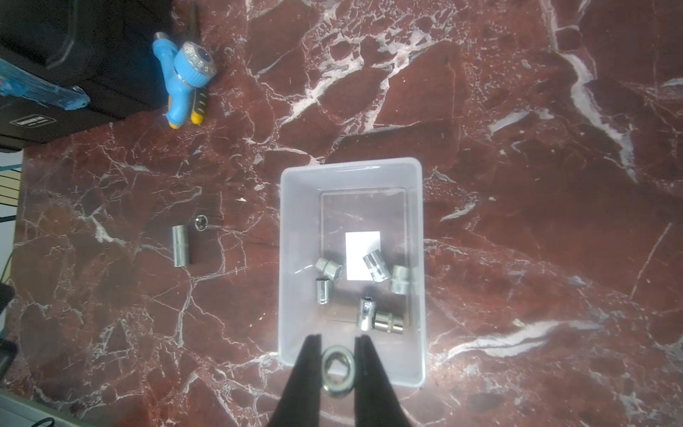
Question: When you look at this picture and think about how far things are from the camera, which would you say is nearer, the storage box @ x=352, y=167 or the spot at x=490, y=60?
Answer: The storage box @ x=352, y=167

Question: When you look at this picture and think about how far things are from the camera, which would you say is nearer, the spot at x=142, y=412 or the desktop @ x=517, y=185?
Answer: The desktop @ x=517, y=185

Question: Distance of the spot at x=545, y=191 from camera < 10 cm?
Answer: No

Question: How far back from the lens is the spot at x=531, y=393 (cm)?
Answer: 20 cm

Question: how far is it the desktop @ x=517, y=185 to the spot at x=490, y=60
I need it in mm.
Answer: 112 mm

